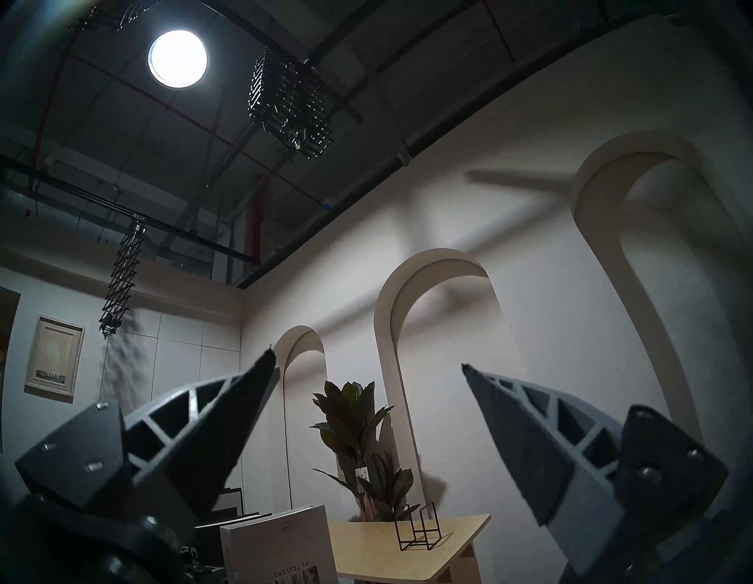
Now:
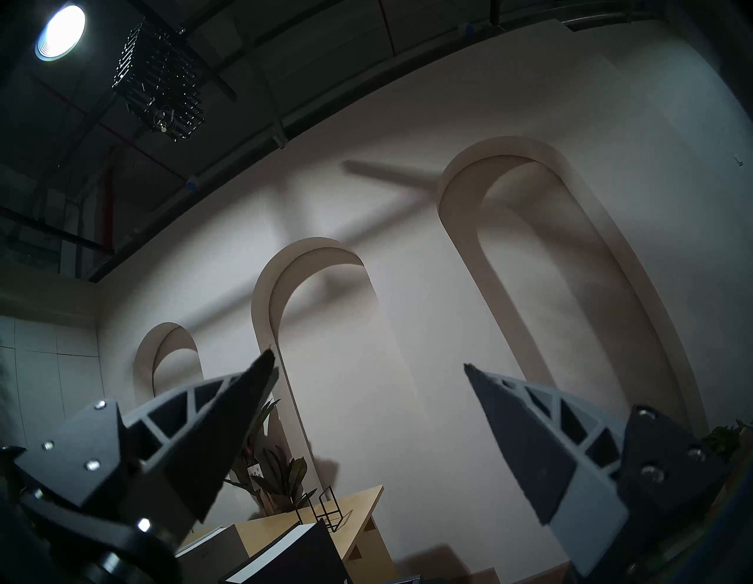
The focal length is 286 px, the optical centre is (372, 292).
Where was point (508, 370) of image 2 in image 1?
[651, 400]
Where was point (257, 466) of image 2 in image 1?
[364, 470]
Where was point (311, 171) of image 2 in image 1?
[434, 184]
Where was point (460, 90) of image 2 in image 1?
[585, 87]
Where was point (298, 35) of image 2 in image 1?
[415, 57]
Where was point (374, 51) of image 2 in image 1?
[492, 63]
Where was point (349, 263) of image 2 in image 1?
[473, 275]
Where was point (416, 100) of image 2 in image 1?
[540, 101]
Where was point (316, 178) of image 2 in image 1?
[439, 191]
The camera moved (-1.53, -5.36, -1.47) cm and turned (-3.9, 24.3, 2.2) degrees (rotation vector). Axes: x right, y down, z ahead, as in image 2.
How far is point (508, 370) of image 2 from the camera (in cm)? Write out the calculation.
Match in image 1: (651, 400)
Lens distortion: too large to triangulate
Estimated depth ≈ 130.2 cm
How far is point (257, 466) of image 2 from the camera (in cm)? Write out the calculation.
Match in image 1: (364, 470)
Lens distortion: too large to triangulate
Estimated depth ≈ 142.7 cm
